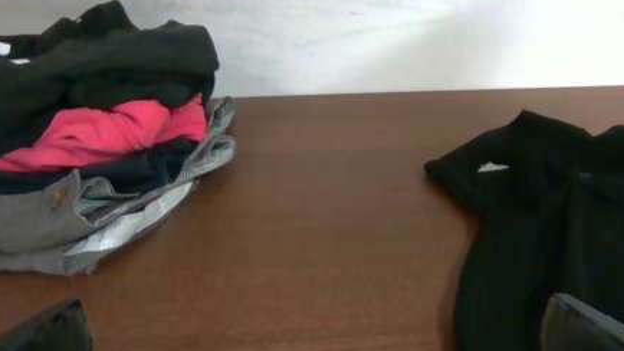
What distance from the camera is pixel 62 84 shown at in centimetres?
36.6

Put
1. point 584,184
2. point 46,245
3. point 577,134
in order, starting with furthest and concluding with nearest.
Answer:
point 577,134 > point 584,184 > point 46,245

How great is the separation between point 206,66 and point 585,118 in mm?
432

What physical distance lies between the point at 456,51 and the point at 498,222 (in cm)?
29.4

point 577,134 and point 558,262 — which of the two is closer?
point 558,262

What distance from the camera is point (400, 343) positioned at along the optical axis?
291 mm

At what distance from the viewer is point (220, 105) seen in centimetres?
48.4

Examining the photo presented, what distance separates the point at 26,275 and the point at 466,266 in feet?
1.065

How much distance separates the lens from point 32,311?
32.2 cm

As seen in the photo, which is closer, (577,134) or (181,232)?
(181,232)

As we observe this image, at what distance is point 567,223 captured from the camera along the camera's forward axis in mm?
366

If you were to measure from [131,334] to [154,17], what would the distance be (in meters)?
0.402

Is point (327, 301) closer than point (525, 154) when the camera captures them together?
Yes

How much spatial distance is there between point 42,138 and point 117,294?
0.468 ft

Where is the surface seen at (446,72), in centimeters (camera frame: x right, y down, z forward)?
(17.7, -13.5, 60.6)

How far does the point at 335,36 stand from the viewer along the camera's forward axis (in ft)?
1.905

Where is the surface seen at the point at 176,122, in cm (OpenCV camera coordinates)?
(-12.1, -4.7, 41.7)

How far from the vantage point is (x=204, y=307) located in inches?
12.64

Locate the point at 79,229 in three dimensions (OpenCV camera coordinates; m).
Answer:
(-0.161, 0.037, 0.327)

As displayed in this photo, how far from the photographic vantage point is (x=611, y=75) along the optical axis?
61.0 centimetres

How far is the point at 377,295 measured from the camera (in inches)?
12.77

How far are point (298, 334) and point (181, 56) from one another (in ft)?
0.819

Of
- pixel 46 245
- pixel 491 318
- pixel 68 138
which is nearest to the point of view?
pixel 491 318
